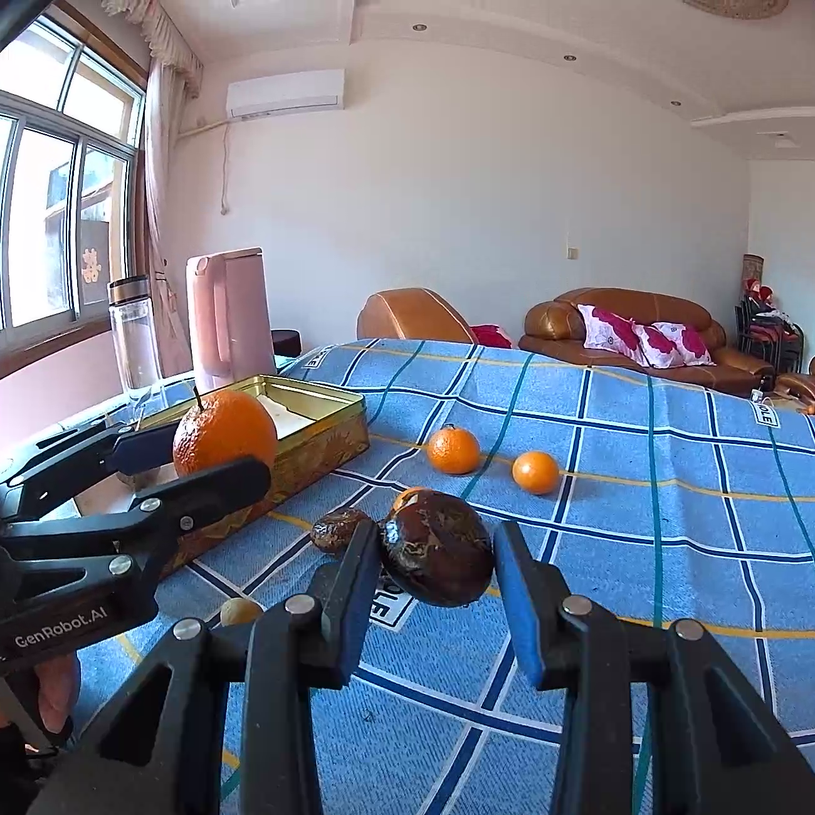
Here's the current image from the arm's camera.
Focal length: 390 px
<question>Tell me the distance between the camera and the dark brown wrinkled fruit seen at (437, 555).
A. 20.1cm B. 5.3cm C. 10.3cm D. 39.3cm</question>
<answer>C</answer>
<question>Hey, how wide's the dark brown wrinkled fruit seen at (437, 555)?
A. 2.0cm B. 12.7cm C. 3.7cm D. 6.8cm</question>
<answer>C</answer>
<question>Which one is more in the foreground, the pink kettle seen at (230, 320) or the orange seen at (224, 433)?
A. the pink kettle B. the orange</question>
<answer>B</answer>
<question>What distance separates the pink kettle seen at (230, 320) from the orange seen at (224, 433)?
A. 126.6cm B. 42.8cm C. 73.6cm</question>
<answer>B</answer>
